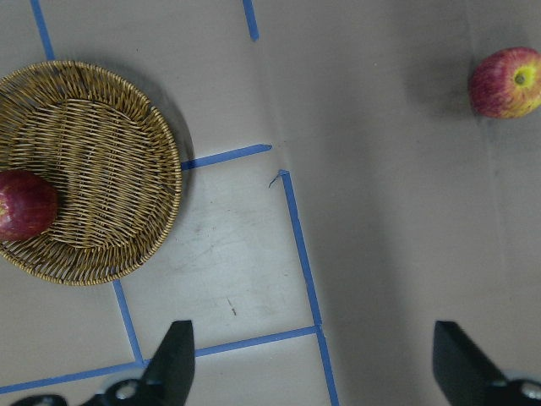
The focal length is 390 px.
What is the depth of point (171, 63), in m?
0.448
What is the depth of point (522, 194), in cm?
46.3
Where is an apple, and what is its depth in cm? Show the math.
Location: (504, 86)
Edges: (504, 49), (504, 117)
Apparent size = 117 - 49 = 68 px
Real size ≈ 6.9 cm
Depth = focal length · real size / apparent size = 390 · 6.9 / 68 = 39.6 cm
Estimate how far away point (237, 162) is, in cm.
46.1
